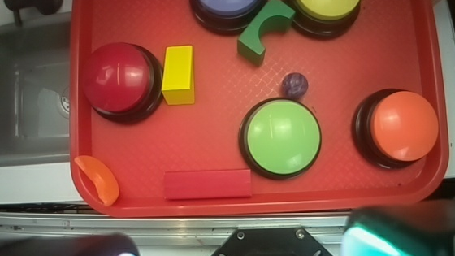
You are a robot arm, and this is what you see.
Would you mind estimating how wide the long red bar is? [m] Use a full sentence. The span of the long red bar from edge to edge is 0.028 m.
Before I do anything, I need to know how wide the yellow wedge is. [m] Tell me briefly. The yellow wedge is roughly 0.032 m across.
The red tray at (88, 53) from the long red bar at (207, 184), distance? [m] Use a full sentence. The straight-line distance between the red tray and the long red bar is 0.202 m.
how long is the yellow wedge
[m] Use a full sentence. The actual length of the yellow wedge is close to 0.062 m.
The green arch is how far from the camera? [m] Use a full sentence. In this image, the depth of the green arch is roughly 0.283 m.
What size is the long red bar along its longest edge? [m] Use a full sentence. At its longest, the long red bar measures roughly 0.090 m.
